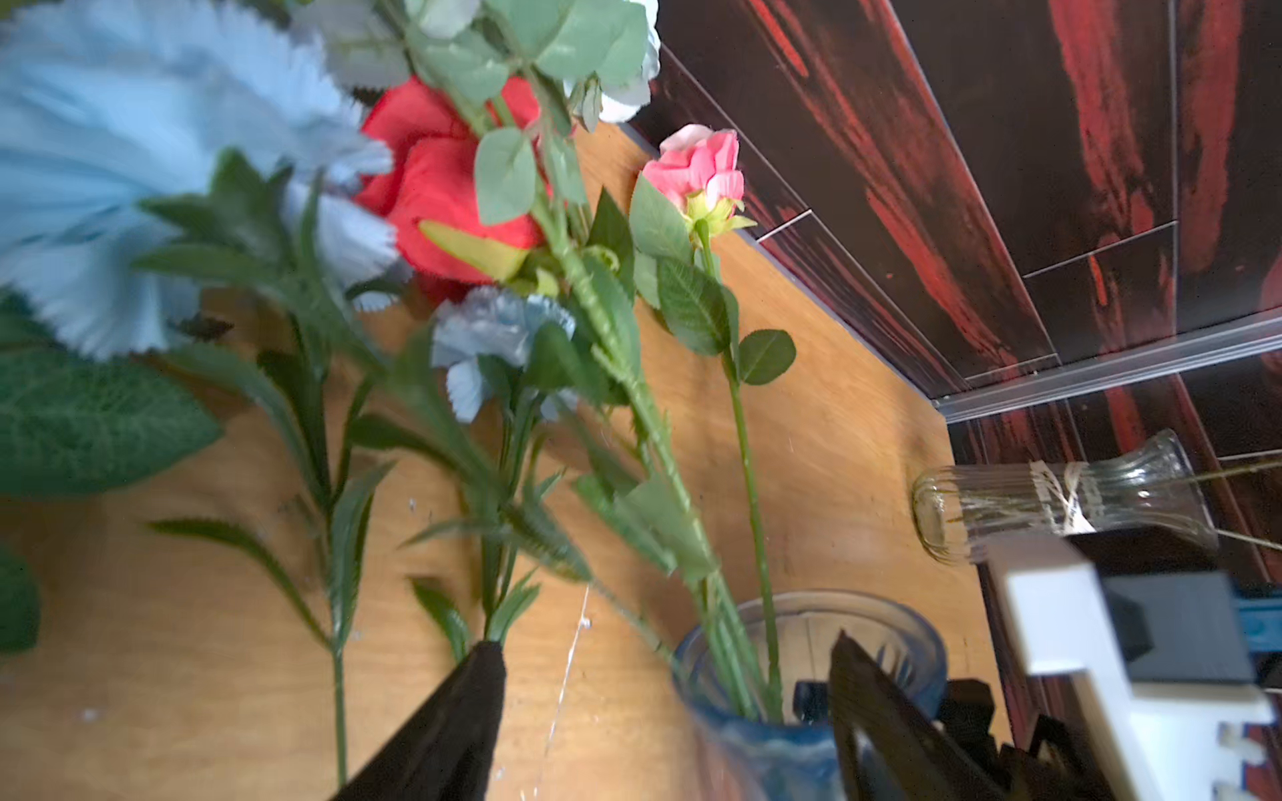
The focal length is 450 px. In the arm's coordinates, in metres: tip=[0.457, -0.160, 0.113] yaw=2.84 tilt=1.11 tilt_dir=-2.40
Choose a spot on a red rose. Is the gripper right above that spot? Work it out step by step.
Red rose: pixel (429, 185)
Spot straight below the gripper: (461, 644)
Offset right in the image ≈ -0.056 m
Offset up in the image ≈ 0.113 m
Image right, in the arm's axes = (cos(yaw), sin(yaw)) = (cos(2.84), sin(2.84)) = (-0.955, 0.297)
Image up, in the arm's axes = (-sin(yaw), cos(yaw)) = (-0.297, -0.955)
Move = offset right * image right + offset up * image up = -0.056 * (-0.955, 0.297) + 0.113 * (-0.297, -0.955) = (0.020, -0.125) m
Target = tip + move = (0.457, -0.160) + (0.020, -0.125) = (0.477, -0.285) m
Distance to move = sqrt(0.020^2 + (-0.125)^2) = 0.127 m
Lined up (within 0.02 m)? 0.127 >= 0.02, so no
